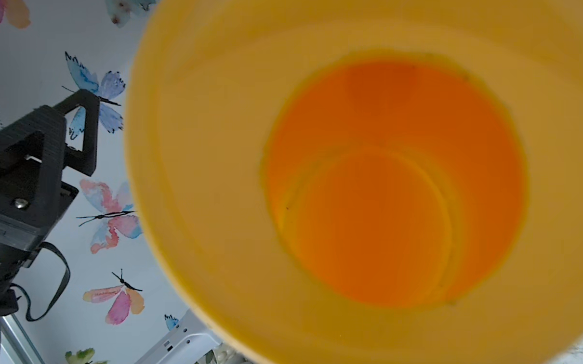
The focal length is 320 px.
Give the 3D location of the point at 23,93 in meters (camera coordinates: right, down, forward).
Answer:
(-0.437, -0.134, 0.643)

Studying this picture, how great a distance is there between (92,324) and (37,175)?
0.606 metres

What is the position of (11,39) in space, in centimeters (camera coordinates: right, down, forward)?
(-43.4, -20.8, 62.1)

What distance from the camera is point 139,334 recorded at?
0.804 m

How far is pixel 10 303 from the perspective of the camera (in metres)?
0.354

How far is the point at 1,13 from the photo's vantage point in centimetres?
60.7

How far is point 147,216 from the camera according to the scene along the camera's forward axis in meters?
0.067

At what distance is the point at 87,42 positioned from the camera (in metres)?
0.674

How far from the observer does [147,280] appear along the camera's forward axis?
2.643 ft

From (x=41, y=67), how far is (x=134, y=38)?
15.6 cm

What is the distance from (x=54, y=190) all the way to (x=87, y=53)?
50.4cm

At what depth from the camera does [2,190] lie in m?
0.257

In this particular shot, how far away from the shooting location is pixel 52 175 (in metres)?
0.265

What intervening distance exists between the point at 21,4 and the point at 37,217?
0.513m

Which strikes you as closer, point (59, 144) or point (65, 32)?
point (59, 144)

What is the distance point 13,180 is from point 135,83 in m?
0.247

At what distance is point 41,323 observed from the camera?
2.317 ft

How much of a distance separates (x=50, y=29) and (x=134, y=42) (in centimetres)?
12.2

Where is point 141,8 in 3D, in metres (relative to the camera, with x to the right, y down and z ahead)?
(-0.277, -0.307, 0.706)
